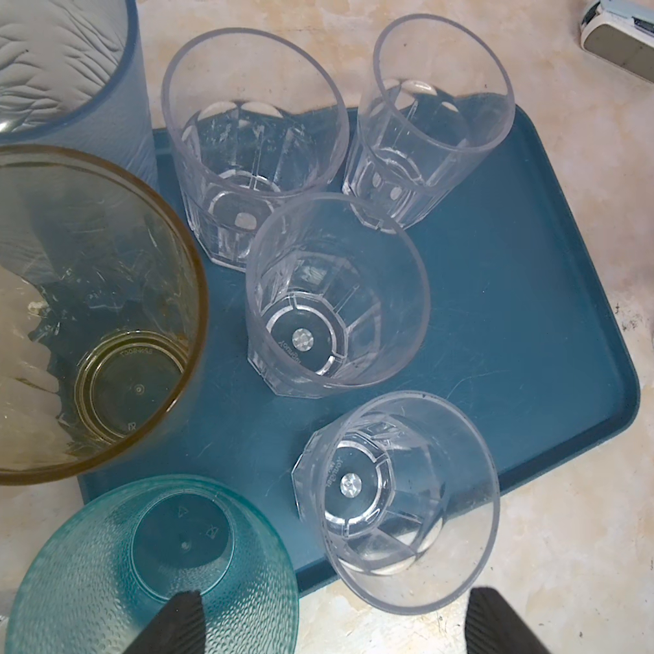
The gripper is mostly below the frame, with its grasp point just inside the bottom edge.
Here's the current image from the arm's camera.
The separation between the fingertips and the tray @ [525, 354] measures 27.9 centimetres.
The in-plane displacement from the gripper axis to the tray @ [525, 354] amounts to 14.6 centimetres to the right and 4.7 centimetres down.
